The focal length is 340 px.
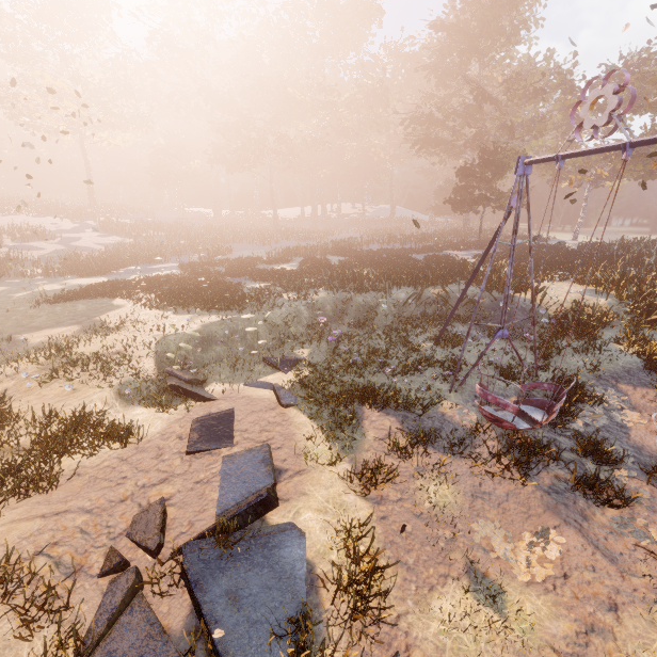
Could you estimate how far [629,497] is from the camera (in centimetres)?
636

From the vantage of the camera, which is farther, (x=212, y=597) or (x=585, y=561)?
(x=585, y=561)

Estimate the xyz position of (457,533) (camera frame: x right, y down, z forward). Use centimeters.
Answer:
(214, 342, 572)

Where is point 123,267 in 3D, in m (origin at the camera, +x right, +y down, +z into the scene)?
(-17.51, -5.25, 29.20)

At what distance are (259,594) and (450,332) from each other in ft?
38.9

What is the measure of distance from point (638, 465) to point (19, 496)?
41.2ft

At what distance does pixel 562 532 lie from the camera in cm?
583

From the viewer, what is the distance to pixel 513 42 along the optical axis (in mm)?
36014

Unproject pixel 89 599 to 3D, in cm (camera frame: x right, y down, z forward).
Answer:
(-345, 390, 498)

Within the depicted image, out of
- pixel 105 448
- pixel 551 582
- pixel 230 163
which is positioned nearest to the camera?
pixel 551 582

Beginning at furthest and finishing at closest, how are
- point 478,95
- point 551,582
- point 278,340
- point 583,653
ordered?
point 478,95 → point 278,340 → point 551,582 → point 583,653

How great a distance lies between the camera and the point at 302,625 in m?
4.20

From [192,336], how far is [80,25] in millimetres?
50803

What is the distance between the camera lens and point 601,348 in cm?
1119

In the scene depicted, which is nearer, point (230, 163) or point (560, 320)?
point (560, 320)

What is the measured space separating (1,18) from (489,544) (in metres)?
63.8

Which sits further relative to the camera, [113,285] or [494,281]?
[113,285]

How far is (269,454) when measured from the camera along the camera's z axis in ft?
24.8

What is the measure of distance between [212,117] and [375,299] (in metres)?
50.7

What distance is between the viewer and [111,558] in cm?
547

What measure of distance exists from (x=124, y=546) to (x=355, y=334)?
10745mm

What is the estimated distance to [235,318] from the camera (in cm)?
1406

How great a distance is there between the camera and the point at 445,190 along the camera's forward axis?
168 feet
